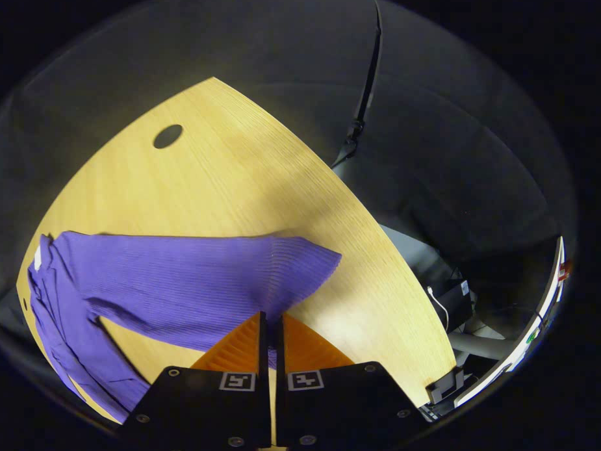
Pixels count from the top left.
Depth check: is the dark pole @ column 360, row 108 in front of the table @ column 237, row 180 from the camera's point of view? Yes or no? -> no
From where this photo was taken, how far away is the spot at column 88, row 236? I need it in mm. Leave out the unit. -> 190
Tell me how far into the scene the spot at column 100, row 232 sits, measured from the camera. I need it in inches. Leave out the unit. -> 7.8
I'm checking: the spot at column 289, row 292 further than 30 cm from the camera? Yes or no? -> no
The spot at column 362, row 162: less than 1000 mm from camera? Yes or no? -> yes
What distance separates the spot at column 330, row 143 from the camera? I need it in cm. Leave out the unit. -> 69.4
